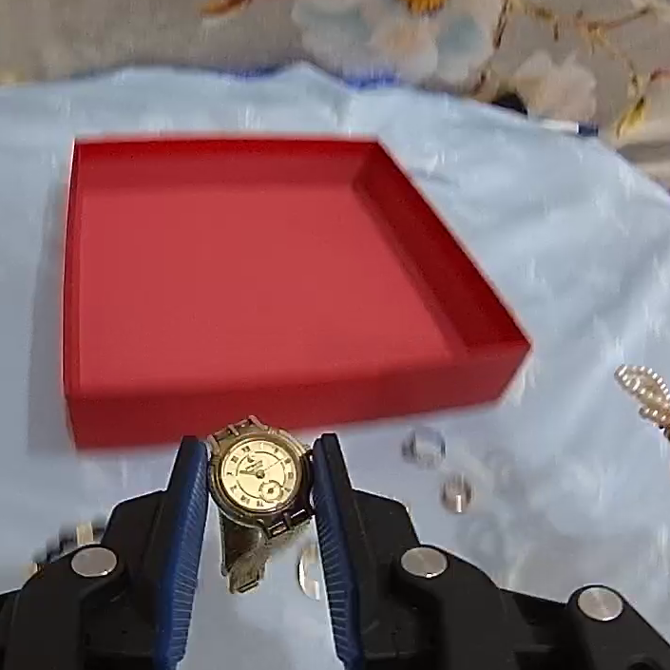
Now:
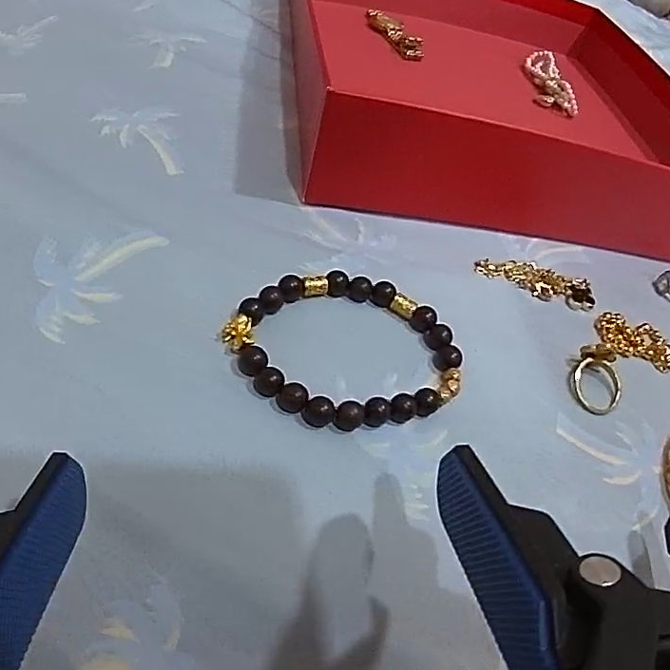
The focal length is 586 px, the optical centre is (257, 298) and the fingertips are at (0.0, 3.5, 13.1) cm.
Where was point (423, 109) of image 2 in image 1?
[158, 395]
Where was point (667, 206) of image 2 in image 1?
[399, 390]
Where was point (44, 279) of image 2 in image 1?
out of view
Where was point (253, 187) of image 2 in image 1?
[41, 440]
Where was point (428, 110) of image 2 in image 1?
[162, 394]
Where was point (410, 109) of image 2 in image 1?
[146, 397]
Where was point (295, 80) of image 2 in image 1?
[67, 335]
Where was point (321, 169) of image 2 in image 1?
[81, 436]
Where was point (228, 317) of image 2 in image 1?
[28, 568]
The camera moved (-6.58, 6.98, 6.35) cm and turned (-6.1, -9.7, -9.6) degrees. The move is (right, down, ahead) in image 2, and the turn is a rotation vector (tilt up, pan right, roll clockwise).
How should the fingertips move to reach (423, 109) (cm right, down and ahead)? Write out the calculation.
Same point in image 1: (158, 395)
Lens distortion: noticeable, but triangulation still works here
Corrected for the turn = (158, 395) rotated by (6.1, 9.7, 9.6) degrees = (249, 322)
Disparity in y = 322 - 109 = 213 px
Pixels from centre = 322 - 298 = 24 px
Depth = (focal length * move down - pixels from centre * move ahead) / disparity = (586 * 6.98 - 24 * 6.35) / 213 = (4090.28 - 152.4) / 213 = 3937.88 / 213 = 18.5 cm
Right of the camera: about 5.6 cm
Down from the camera: about -6.4 cm
From the fingertips = (right, down, depth) - fingertips = (5.6, -6.4, 18.5) - (0.0, 3.5, 13.1) = (5.6, -9.9, 5.4) cm
Between the fingers? no
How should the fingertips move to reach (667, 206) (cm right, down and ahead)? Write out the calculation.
Same point in image 1: (399, 390)
Lens distortion: too large to triangulate
Depth: about 20.7 cm
Right of the camera: about 17.8 cm
Down from the camera: about -4.0 cm
From the fingertips = (right, down, depth) - fingertips = (17.8, -4.0, 20.7) - (0.0, 3.5, 13.1) = (17.8, -7.5, 7.6) cm
Between the fingers? no
